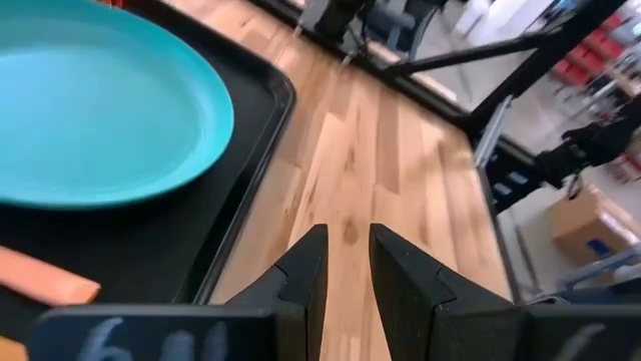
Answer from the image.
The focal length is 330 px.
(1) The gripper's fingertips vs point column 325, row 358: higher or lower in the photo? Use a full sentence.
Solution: The gripper's fingertips are higher in the photo.
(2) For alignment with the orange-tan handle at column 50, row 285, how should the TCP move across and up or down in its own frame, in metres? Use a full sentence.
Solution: The in-plane displacement from the gripper axis to the orange-tan handle at column 50, row 285 amounts to 0.172m left and 0.067m down.
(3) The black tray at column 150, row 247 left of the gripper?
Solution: yes
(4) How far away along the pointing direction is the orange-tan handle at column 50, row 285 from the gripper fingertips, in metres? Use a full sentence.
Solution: The forward distance from the fingertips along the gripper's pointing direction to the orange-tan handle at column 50, row 285 is 0.062m.
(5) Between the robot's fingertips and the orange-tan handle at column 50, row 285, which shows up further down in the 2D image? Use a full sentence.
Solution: In the 2D image, the orange-tan handle at column 50, row 285 appears further down.
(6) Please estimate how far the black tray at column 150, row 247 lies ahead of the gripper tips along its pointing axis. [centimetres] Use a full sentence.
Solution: Along the tool axis, the black tray at column 150, row 247 sits beyond the tool tip by 11.7cm.
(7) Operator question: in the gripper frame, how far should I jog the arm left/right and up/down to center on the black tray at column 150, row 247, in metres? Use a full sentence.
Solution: The in-plane displacement from the gripper axis to the black tray at column 150, row 247 amounts to 0.141m left and 0.074m down.
